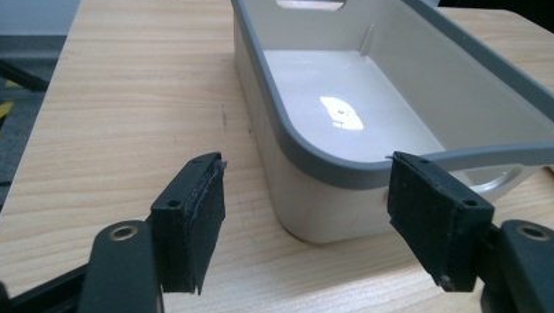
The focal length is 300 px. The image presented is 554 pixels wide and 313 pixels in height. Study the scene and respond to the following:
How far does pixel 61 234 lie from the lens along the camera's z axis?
18.2 centimetres

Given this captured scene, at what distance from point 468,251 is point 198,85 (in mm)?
279

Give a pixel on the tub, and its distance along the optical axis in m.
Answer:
[370,81], 0.348 m

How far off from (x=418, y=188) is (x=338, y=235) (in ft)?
0.380

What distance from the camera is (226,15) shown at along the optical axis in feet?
1.373

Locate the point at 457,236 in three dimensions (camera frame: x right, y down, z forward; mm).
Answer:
(43, 19, 70)

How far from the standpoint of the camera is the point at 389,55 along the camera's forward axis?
34.7cm

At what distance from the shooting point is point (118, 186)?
21.0cm

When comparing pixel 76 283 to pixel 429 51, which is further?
pixel 429 51

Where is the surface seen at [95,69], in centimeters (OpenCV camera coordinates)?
(-18.2, -8.7, 29.7)

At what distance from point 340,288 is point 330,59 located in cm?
27.5

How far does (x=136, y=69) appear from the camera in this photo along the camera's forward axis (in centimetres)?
30.6

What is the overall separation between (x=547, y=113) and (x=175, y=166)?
0.867 ft

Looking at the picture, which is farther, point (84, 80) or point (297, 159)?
point (84, 80)

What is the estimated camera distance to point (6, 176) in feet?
2.660

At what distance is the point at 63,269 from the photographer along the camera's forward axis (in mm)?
169

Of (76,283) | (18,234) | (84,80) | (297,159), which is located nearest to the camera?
(76,283)

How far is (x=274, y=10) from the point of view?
12.93 inches
